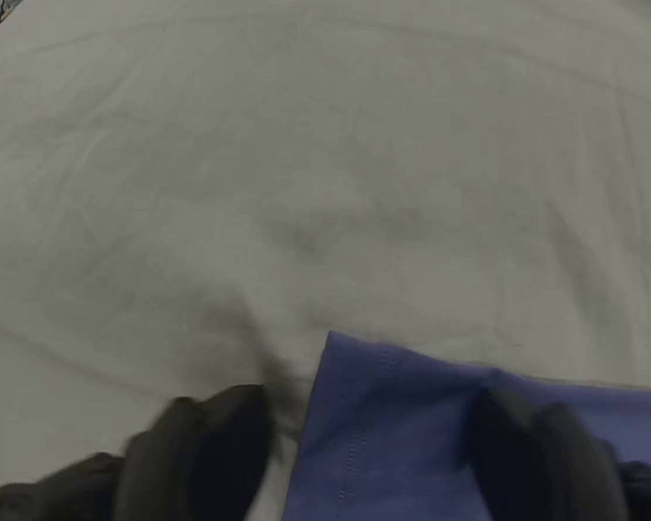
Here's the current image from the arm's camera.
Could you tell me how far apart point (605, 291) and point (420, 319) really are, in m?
Close to 0.075 m.
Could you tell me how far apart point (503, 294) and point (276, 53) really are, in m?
Close to 0.145 m.
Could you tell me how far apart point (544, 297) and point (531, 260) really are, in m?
Close to 0.014 m.
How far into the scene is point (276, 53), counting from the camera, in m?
Its depth is about 0.141 m.
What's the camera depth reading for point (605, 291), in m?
It's 0.095 m away.
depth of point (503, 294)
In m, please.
Estimated at 0.099 m.
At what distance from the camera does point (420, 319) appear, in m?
Looks like 0.100 m.
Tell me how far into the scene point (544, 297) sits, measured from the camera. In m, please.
Maybe 0.097 m.
